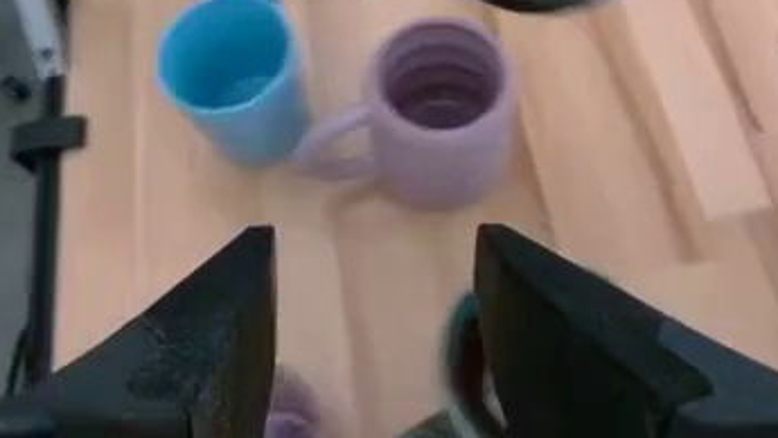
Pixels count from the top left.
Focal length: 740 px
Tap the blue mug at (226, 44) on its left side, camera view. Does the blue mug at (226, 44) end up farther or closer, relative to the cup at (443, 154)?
Closer
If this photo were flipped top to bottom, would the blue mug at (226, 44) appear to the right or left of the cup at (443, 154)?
Left
